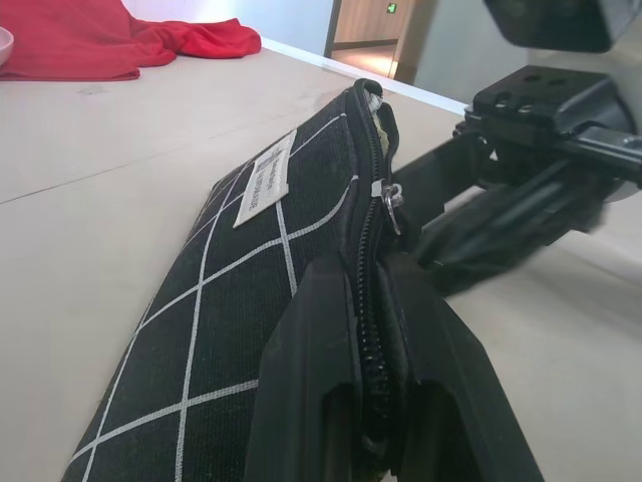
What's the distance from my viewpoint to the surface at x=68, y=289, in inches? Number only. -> 7
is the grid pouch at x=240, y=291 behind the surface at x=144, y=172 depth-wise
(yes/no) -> No
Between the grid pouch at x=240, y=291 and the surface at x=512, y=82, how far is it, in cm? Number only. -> 12
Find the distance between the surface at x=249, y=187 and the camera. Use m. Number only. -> 0.18
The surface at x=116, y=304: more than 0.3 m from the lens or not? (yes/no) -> No
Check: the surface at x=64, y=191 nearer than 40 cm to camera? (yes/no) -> Yes
